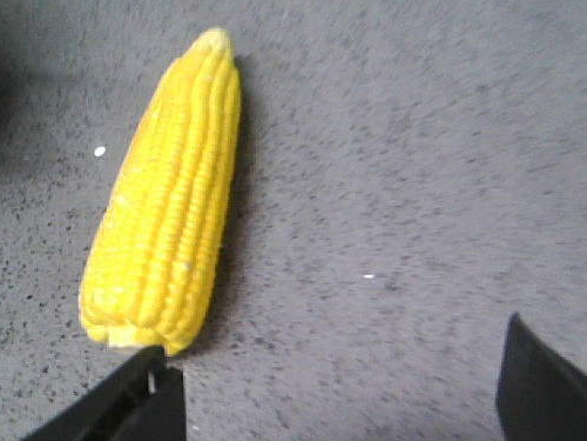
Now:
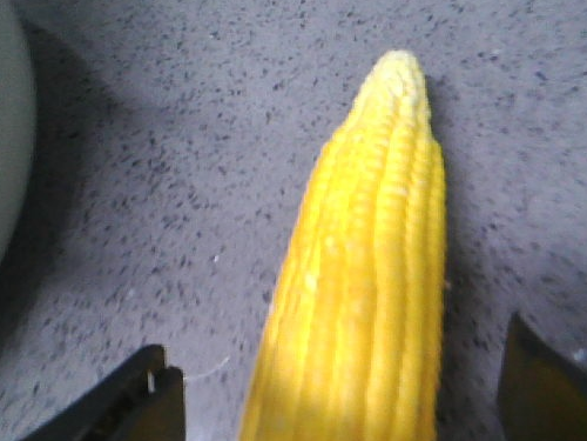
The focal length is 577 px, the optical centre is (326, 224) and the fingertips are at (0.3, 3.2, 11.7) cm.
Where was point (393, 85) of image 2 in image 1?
[210, 41]
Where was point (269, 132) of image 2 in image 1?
[139, 85]
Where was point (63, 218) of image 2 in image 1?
out of view
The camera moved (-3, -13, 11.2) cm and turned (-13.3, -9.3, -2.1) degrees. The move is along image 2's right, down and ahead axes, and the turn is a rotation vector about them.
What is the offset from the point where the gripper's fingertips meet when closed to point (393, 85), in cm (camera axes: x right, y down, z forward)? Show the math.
Same point in image 1: (210, 41)
Lens distortion: small
With the camera's turn undone = (210, 41) rotated by (13.3, 9.3, 2.1) degrees = (308, -119)
Disparity in y = -119 − 85 = -204 px
Pixels from centre = -119 − 224 = -343 px
Depth = (focal length × move down − pixels from centre × move ahead) / disparity = (577 × (-13) − (-343) × 11.2) / (-204) = (-7501 − (-3841.6)) / (-204) = -3659.4 / (-204) = 17.9 cm
Right of the camera = (x − centre x) × depth / focal length = (393 − 326) × 17.9 / 577 = 2.1 cm
Down from the camera = (y − centre y) × depth / focal length = (85 − 224) × 17.9 / 577 = -4.3 cm
From the fingertips = (right, down, depth) − fingertips = (2.1, -4.3, 17.9) − (0.3, 3.2, 11.7) = (1.8, -7.5, 6.2) cm
Between the fingers? no
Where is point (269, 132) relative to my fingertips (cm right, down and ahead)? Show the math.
Same point in image 1: (139, 85)
Lens distortion: small
With the camera's turn undone = (139, 85) rotated by (13.3, 9.3, 2.1) degrees = (235, -65)
Disparity in y = -65 − 132 = -197 px
Pixels from centre = -65 − 224 = -289 px
Depth = (focal length × move down − pixels from centre × move ahead) / disparity = (577 × (-13) − (-289) × 11.2) / (-197) = (-7501 − (-3236.8)) / (-197) = -4264.2 / (-197) = 21.6 cm
Right of the camera = (x − centre x) × depth / focal length = (269 − 326) × 21.6 / 577 = -2.1 cm
Down from the camera = (y − centre y) × depth / focal length = (132 − 224) × 21.6 / 577 = -3.4 cm
From the fingertips = (right, down, depth) − fingertips = (-2.1, -3.4, 21.6) − (0.3, 3.2, 11.7) = (-2.4, -6.6, 9.9) cm
Between the fingers? no
